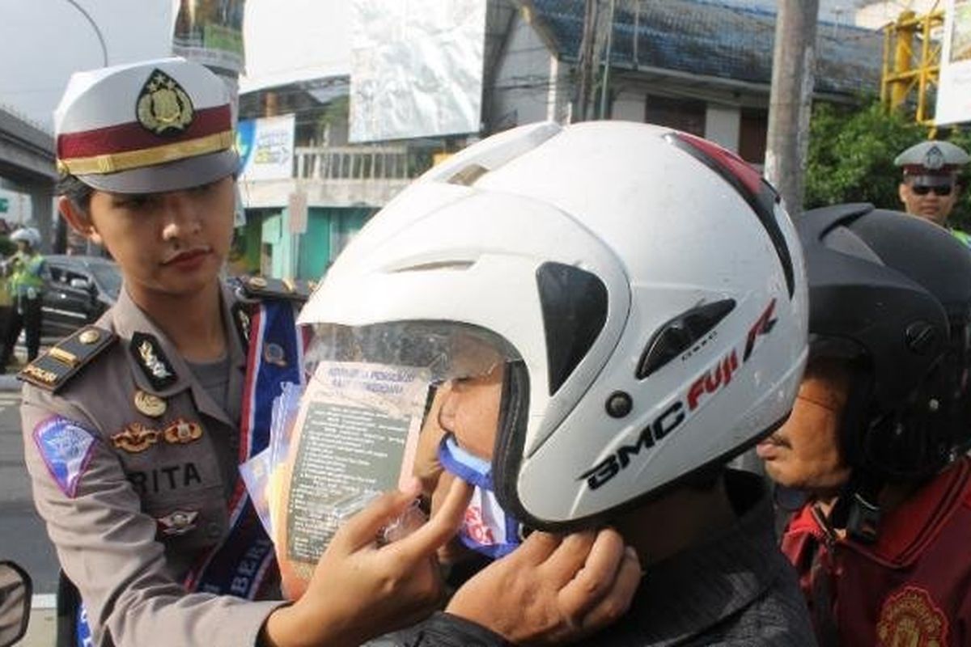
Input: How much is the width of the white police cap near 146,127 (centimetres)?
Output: 23 cm
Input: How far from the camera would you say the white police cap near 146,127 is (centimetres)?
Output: 226 cm
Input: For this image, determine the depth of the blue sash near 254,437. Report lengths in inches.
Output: 89 in
